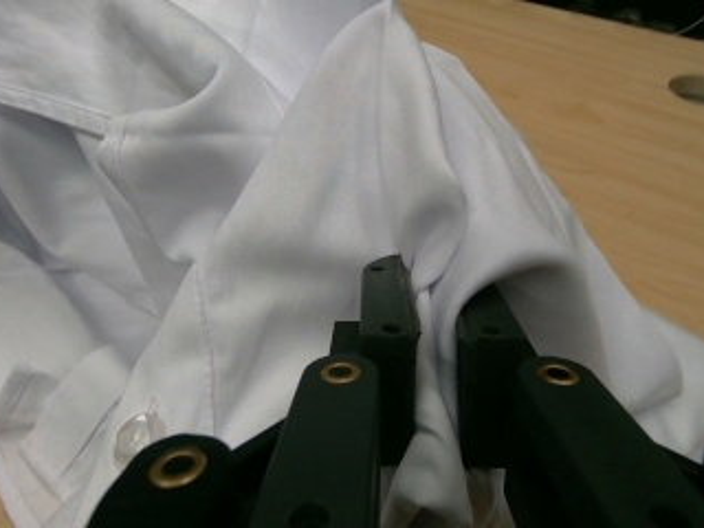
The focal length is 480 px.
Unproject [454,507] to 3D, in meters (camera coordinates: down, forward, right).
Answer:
(0.039, 0.076, 0.017)

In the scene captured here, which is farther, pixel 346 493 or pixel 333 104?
pixel 333 104

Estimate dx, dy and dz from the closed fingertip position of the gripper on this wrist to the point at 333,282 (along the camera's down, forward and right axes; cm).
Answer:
(-0.2, 0.9, -2.0)

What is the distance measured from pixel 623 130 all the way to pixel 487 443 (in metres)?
0.334

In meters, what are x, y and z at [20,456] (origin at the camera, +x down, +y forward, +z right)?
(0.082, 0.210, -0.140)

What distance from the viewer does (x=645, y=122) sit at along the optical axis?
1.112ft

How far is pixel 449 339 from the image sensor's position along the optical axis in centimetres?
9.1

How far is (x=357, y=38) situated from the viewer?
0.140 metres

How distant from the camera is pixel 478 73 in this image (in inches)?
15.96

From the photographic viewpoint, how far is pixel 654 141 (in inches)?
12.69

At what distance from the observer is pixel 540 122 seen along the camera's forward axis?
349 millimetres

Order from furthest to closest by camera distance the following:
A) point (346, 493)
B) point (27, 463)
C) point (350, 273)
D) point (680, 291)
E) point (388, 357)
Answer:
point (680, 291), point (27, 463), point (350, 273), point (388, 357), point (346, 493)

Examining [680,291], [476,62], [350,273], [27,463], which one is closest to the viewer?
[350,273]

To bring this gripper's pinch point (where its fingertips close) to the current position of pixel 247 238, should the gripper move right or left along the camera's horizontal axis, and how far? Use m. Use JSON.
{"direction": "left", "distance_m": 0.041}

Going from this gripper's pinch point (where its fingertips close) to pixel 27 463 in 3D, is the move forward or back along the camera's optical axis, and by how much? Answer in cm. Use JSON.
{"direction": "forward", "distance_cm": 9.5}

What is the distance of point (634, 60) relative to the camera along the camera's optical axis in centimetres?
40.0

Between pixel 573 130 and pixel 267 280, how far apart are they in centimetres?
30.1

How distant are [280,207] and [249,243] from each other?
0.039 ft

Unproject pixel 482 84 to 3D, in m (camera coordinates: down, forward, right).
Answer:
(-0.150, 0.393, 0.110)

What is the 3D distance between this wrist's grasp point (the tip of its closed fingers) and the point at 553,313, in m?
0.030

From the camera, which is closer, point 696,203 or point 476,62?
point 696,203

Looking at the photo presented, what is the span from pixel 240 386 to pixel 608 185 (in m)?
0.276

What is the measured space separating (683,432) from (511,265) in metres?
0.146

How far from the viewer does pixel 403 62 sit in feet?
0.433

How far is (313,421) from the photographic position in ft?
0.201

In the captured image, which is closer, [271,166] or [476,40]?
[271,166]
